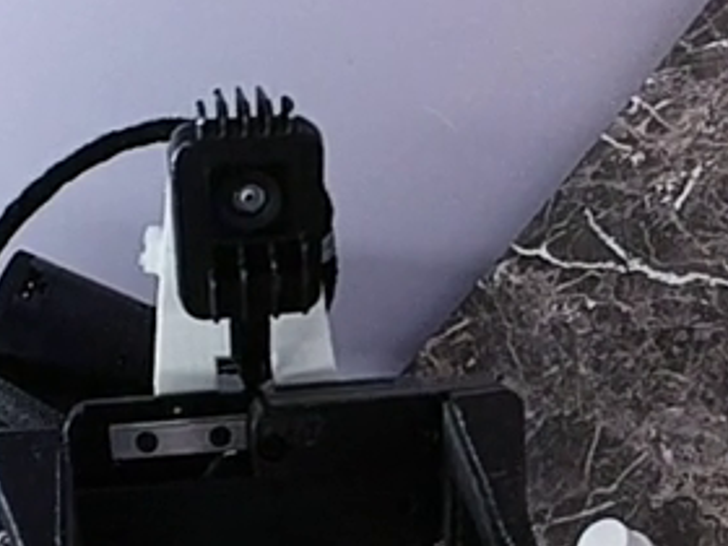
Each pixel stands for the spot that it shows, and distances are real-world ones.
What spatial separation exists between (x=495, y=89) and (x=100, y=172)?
0.328m

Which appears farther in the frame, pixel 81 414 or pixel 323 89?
pixel 323 89

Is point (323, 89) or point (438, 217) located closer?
point (323, 89)

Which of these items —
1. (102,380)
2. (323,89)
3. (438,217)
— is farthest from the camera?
(438,217)

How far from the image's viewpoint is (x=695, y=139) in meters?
0.621

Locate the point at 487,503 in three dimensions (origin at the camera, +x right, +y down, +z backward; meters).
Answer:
(0.028, 0.051, -0.194)

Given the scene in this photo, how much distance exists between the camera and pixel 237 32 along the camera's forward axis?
649 millimetres

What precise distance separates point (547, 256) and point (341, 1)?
0.251 metres

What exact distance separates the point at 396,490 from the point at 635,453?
0.294 m

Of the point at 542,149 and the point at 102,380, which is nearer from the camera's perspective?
the point at 102,380

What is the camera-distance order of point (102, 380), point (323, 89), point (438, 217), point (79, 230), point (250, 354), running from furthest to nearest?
point (438, 217) → point (323, 89) → point (79, 230) → point (102, 380) → point (250, 354)

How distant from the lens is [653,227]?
0.600 metres

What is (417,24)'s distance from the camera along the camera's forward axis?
0.694 m

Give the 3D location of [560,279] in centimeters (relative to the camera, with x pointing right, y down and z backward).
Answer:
(14.3, 0.4, -64.2)

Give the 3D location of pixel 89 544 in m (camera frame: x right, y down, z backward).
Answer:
(-0.074, 0.073, -0.224)

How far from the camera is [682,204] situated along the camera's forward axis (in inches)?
23.24

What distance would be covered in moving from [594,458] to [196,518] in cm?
33.7

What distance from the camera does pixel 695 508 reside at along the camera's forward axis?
436 millimetres

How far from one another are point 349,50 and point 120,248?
23.3cm

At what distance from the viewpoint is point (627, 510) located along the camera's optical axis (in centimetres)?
46.8

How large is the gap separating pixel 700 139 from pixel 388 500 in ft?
1.551

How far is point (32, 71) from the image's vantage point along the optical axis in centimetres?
60.4

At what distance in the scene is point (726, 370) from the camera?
47.7cm
